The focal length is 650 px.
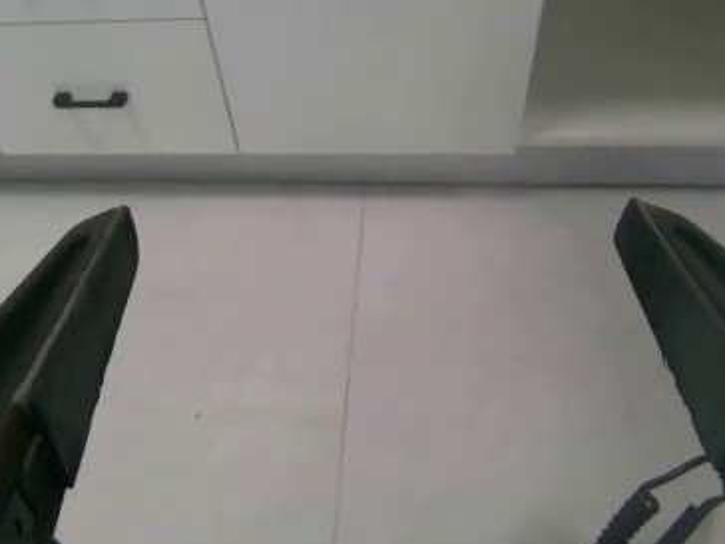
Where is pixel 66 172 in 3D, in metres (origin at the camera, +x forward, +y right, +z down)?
(1.072, -0.493, -0.164)

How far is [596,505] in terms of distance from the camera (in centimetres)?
74.1

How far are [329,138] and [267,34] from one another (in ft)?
0.583

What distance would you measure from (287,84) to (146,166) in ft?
1.066

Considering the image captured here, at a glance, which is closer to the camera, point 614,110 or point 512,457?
point 512,457

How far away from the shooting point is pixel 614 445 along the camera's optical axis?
0.785 meters

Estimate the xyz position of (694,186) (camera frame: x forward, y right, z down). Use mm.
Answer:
(1033, 505, -130)

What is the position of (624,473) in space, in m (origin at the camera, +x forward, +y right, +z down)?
(0.764, 0.293, 0.227)

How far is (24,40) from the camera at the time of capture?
833 millimetres

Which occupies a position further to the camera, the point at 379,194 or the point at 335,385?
the point at 379,194

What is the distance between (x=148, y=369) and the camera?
2.847 feet

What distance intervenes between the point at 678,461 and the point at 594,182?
44.2 cm

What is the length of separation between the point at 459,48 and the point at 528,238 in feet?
1.016

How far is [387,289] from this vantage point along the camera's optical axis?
3.071ft

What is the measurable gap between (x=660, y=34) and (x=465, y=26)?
0.455 meters

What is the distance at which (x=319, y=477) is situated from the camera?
76.9cm

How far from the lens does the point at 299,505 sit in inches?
29.57

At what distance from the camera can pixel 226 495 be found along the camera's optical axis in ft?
2.495

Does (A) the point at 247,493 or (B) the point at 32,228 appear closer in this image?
(A) the point at 247,493

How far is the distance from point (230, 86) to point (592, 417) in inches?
24.43

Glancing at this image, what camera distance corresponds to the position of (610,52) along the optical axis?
103.8cm
